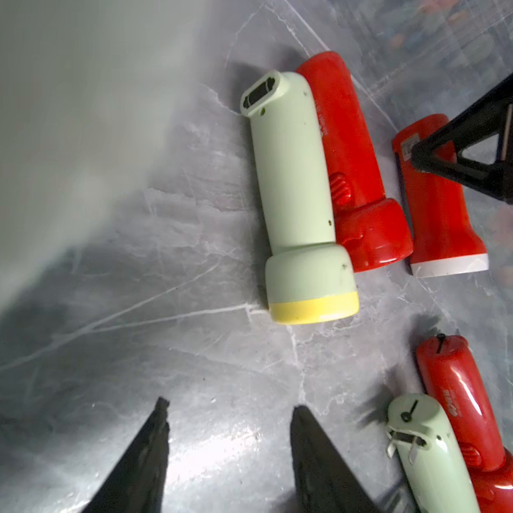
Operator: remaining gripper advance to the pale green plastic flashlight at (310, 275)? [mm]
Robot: 54 mm or so.
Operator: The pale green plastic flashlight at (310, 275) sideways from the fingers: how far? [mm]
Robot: 35 mm right to line up with the pale green plastic flashlight at (310, 275).
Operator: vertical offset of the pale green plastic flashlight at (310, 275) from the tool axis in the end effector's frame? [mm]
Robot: Move 21 mm up.
